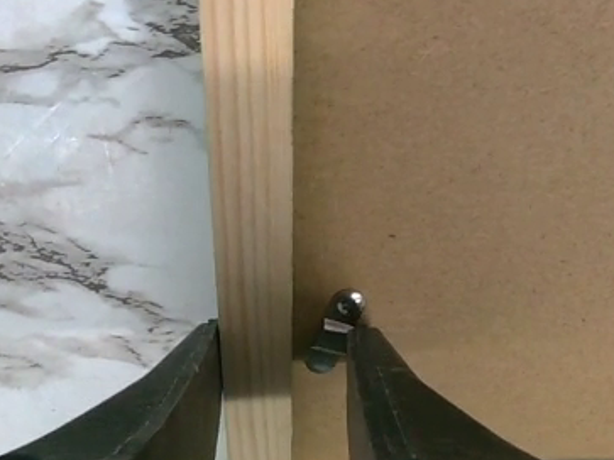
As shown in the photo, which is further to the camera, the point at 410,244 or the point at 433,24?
the point at 410,244

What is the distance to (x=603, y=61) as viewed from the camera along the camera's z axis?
0.414 feet

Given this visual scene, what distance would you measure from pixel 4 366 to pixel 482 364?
117 millimetres

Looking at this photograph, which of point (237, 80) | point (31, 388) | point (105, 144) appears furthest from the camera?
point (31, 388)

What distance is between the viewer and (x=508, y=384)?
16.2 cm

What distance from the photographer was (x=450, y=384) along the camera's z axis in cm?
16.2

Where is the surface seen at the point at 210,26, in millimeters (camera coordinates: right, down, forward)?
(-16, -34, 112)

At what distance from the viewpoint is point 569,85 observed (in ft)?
0.420

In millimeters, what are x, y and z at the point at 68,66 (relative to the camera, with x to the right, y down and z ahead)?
(-45, -31, 128)

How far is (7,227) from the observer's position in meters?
0.143

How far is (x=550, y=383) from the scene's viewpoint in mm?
162

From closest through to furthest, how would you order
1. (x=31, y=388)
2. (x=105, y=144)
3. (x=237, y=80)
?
(x=237, y=80), (x=105, y=144), (x=31, y=388)

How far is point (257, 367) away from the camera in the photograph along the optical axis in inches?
5.55

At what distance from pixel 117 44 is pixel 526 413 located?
130 millimetres

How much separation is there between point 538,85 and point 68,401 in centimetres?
13.3

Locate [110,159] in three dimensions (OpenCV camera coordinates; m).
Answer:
(-0.040, -0.014, 0.137)

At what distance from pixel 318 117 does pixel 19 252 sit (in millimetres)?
73

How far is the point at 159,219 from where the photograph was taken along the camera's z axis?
144 millimetres

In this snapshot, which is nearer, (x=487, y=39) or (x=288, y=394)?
(x=487, y=39)

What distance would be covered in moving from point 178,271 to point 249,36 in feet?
0.197

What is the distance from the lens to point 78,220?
0.470 feet

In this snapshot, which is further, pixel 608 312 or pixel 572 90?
pixel 608 312

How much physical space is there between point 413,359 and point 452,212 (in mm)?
39
